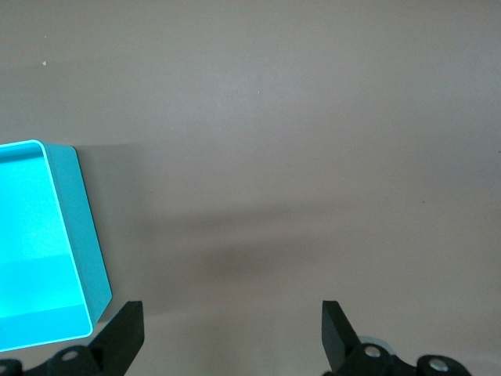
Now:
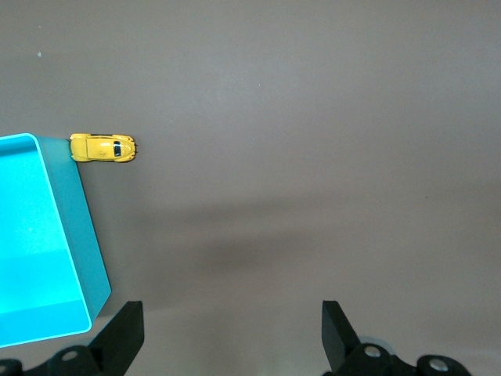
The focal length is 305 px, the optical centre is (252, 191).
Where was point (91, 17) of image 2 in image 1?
[95, 27]
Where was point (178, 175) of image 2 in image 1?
[179, 181]
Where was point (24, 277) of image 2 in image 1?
[26, 282]
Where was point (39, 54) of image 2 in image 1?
[44, 63]
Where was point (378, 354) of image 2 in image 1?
on the gripper
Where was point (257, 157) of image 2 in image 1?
[257, 162]
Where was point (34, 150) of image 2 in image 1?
[40, 156]
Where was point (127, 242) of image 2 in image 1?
[129, 247]
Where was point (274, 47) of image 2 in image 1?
[273, 55]
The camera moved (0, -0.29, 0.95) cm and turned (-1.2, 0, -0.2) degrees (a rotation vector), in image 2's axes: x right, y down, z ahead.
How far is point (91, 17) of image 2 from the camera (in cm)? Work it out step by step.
Same point in image 1: (95, 27)
Lens distortion: small
With the camera's turn undone = (95, 27) rotated by (1.2, 0, 0.2) degrees = (94, 18)
Shift in x = 94 − 91 = 3 px, too small to triangulate
Depth ≈ 49.4 cm
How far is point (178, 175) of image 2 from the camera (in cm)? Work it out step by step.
Same point in image 1: (179, 181)
Lens distortion: small
With the camera's turn undone = (179, 181) rotated by (1.2, 0, 0.2) degrees = (179, 174)
Shift in x = 179 − 178 = 1 px, too small to triangulate
Depth ≈ 55.3 cm
